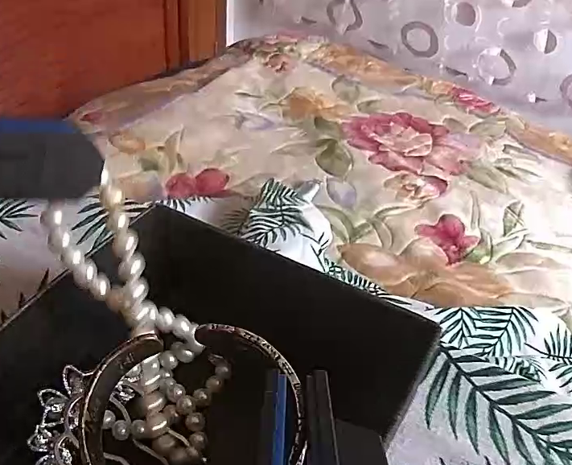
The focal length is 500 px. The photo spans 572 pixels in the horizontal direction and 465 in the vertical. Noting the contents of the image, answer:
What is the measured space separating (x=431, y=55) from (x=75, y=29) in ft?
4.53

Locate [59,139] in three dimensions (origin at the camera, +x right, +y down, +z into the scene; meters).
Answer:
(-0.058, -0.025, 0.117)

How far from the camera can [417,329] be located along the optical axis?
0.518 feet

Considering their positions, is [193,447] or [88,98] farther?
[88,98]

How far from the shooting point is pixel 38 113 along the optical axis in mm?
948

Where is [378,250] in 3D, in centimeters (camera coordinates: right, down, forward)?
(13.1, 2.5, 69.7)

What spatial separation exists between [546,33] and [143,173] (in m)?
1.54

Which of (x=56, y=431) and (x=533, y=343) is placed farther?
(x=533, y=343)

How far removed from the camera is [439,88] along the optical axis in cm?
120.2

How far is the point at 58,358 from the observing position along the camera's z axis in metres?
0.18

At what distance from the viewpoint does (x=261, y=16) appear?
2.10 meters

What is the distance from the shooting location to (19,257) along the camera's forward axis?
0.26 m

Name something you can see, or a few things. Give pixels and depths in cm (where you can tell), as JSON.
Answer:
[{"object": "pearl strand", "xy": [114, 269]}, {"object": "metal bangle", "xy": [106, 390]}, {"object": "black box", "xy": [364, 366], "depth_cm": 17.2}]

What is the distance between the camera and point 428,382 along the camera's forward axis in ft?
0.68

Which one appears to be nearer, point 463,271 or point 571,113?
point 463,271

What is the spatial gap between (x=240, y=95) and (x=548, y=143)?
0.71 meters

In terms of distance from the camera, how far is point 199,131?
90.0cm

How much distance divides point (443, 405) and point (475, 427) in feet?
0.06
